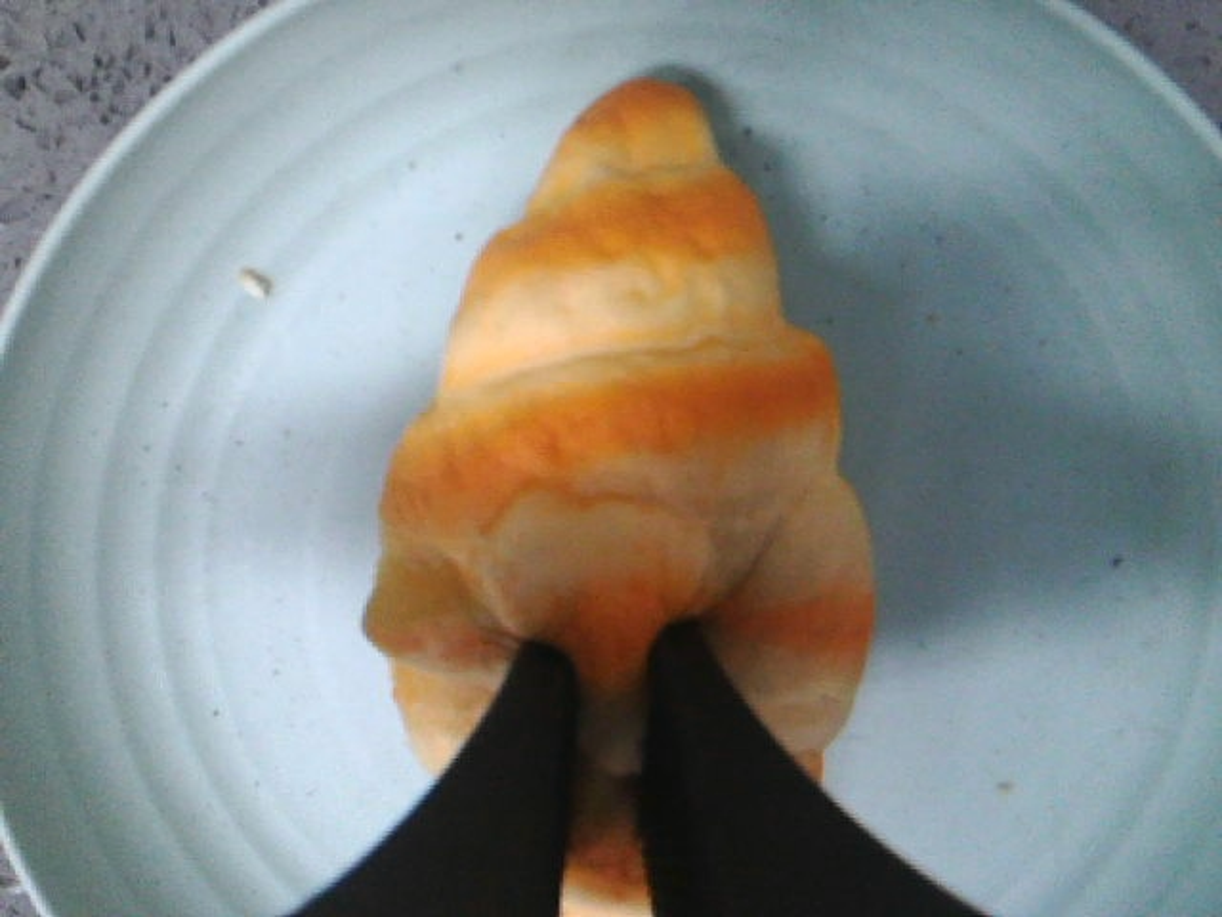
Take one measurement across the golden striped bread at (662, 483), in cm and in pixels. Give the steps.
Real span ≈ 6.8 cm
Edges: (366, 624), (837, 401)
Span in pixels = √((837 − 366)² + (624 − 401)²) = 521 px
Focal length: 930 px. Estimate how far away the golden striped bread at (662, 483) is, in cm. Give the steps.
Distance = focal length × real span / span in pixels = 930 × 6.8 / 521 = 12.1 cm
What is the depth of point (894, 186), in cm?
14.7
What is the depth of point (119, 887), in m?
0.15
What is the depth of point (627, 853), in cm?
10.4
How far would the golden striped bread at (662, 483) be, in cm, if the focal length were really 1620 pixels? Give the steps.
Distance = focal length × real span / span in pixels = 1620 × 6.8 / 521 = 21.1 cm
